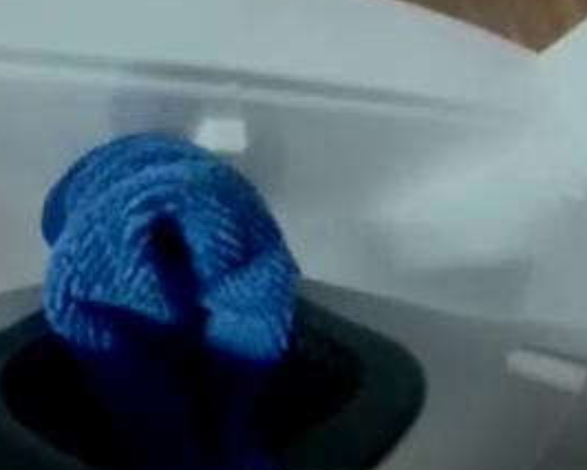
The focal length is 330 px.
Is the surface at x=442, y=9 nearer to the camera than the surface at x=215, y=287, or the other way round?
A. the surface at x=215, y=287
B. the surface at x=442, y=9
A
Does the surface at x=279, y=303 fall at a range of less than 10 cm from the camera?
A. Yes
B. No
A
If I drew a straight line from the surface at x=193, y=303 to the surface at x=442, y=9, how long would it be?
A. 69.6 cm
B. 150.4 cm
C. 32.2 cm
C
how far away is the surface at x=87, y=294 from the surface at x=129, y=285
1.0 cm
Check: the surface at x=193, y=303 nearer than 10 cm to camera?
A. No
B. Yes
B
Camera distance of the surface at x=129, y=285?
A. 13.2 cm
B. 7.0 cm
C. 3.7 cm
B
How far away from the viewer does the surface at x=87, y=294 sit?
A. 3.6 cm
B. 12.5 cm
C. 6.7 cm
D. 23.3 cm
C
